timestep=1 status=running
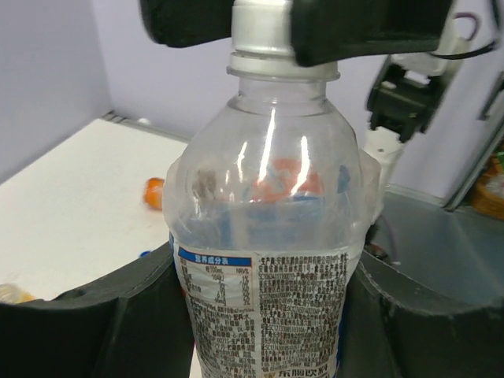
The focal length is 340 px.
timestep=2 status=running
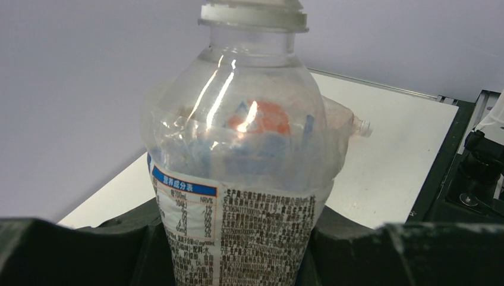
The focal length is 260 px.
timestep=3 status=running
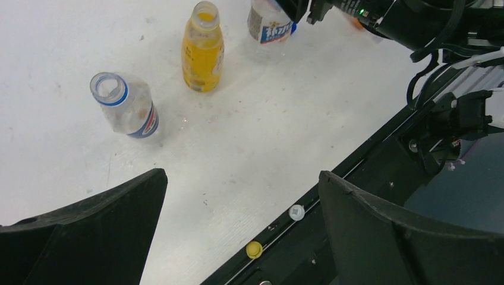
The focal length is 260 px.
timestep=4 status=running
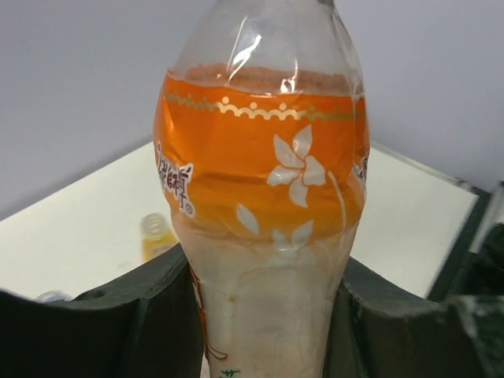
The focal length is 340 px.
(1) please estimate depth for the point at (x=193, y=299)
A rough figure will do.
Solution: approximately 105 mm
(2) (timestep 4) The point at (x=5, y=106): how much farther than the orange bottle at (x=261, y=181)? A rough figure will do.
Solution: approximately 531 mm
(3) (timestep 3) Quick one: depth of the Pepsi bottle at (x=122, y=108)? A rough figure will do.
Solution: approximately 252 mm
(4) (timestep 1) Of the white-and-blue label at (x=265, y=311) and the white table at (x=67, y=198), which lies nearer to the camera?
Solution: the white-and-blue label
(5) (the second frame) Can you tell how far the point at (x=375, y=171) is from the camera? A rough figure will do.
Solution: approximately 606 mm
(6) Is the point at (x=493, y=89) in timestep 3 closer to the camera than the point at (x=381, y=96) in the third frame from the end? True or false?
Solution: true
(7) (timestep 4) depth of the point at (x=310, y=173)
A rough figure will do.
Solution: approximately 64 mm
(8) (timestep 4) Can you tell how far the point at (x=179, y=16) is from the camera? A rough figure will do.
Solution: approximately 765 mm
